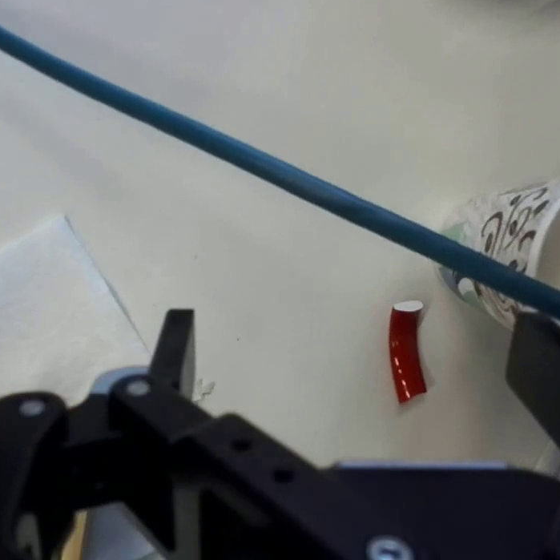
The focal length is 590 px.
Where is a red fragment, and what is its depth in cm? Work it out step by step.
Location: (406, 354)
Edge pixels: (405, 301), (408, 402)
Apparent size = √((408 − 405)² + (402 − 301)²) = 101 px
Real size ≈ 5.5 cm
Distance = focal length × real size ÷ apparent size = 590 × 5.5 ÷ 101 = 32.1 cm
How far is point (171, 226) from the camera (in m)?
0.30
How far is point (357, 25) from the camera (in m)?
0.30
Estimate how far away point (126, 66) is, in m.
0.29
